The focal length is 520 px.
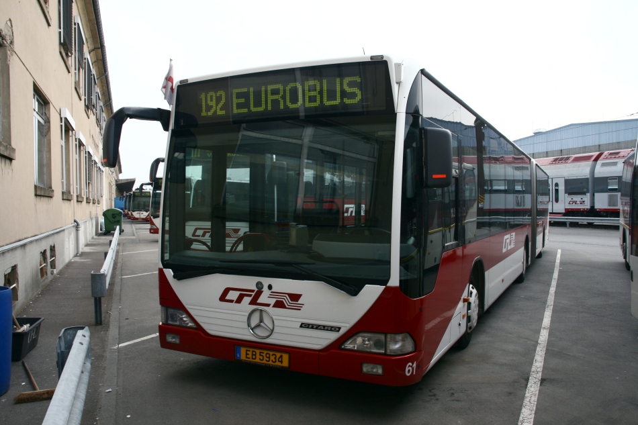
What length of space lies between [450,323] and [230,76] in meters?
3.10

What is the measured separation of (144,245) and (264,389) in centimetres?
1842

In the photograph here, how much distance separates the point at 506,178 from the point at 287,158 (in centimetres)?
545

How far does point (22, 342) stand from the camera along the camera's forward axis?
5539mm

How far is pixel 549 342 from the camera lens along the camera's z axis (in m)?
6.48

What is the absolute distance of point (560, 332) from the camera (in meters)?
6.98

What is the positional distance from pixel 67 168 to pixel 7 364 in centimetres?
1189

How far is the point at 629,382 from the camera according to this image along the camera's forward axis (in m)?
5.03

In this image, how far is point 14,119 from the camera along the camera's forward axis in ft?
27.3

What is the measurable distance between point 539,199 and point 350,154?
36.9 feet

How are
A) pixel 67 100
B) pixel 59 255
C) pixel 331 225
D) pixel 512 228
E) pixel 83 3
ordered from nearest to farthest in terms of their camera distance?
pixel 331 225
pixel 512 228
pixel 59 255
pixel 67 100
pixel 83 3

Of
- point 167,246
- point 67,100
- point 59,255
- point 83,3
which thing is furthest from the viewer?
point 83,3

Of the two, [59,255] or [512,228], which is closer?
[512,228]

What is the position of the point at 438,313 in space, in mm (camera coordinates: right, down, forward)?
(1048, 886, 4547)

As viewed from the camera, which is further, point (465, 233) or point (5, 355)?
point (465, 233)

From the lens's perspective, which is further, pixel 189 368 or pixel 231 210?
pixel 189 368

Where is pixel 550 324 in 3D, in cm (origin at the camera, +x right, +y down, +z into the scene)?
(330, 160, 741)

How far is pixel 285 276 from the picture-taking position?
416 centimetres

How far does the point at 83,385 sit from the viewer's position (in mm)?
3551

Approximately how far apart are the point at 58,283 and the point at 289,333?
27.1ft

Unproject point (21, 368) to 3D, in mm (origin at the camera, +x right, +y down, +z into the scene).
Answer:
(-3066, 1608, 5367)

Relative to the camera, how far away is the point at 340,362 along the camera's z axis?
4.00 meters

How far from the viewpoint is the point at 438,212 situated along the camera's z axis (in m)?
4.45
